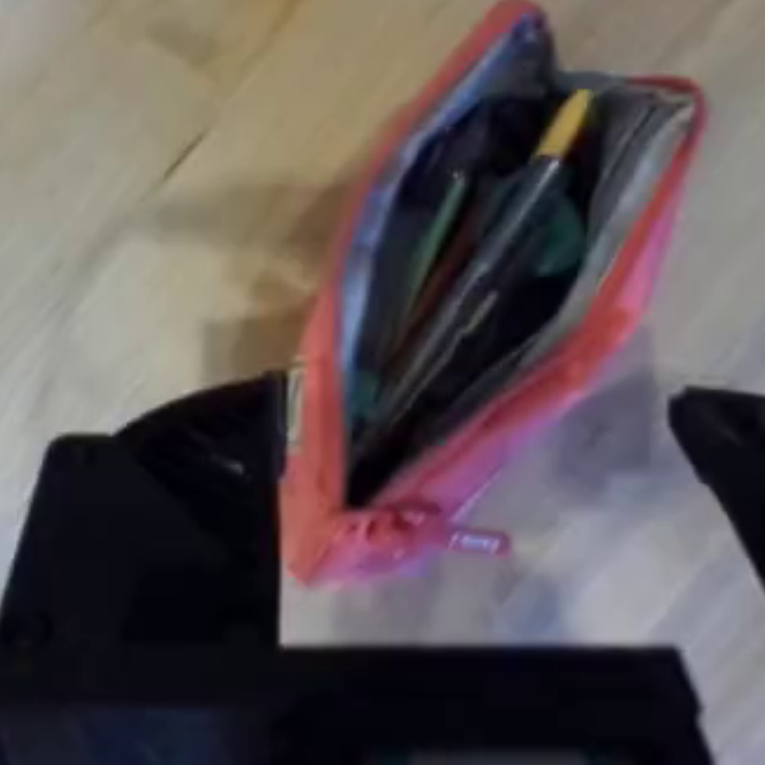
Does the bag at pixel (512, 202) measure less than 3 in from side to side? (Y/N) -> N
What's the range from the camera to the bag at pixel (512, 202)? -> 12.5 in
